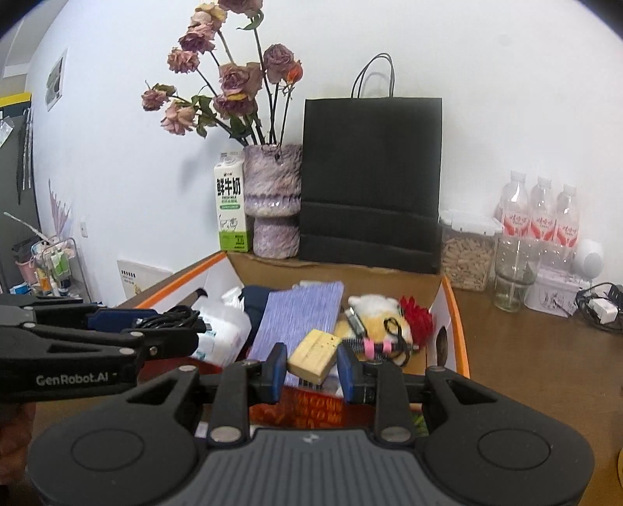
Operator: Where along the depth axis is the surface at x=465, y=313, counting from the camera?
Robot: I'd say 0.403 m.
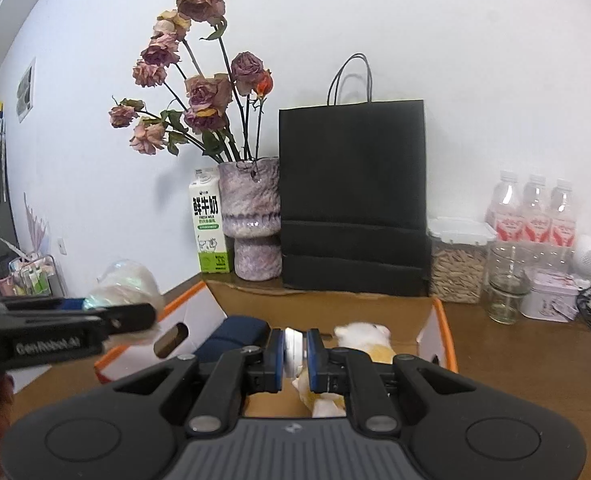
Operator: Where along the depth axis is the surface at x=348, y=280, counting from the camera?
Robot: I'd say 0.512 m.
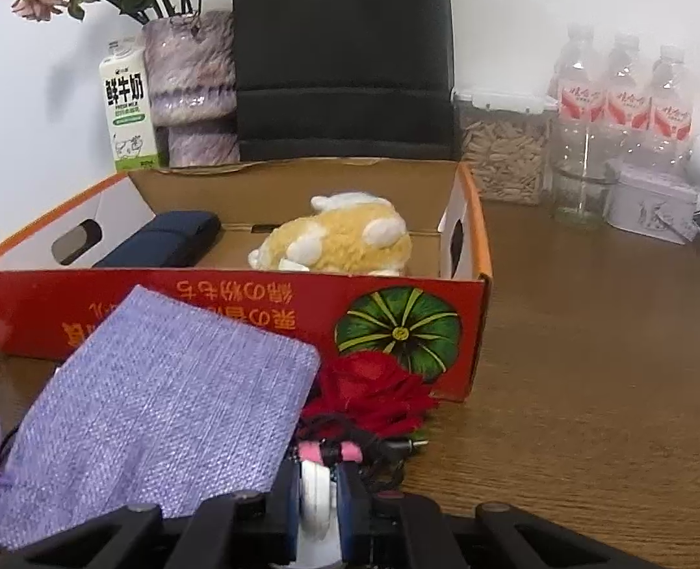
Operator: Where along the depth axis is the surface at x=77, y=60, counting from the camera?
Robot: I'd say 0.698 m.
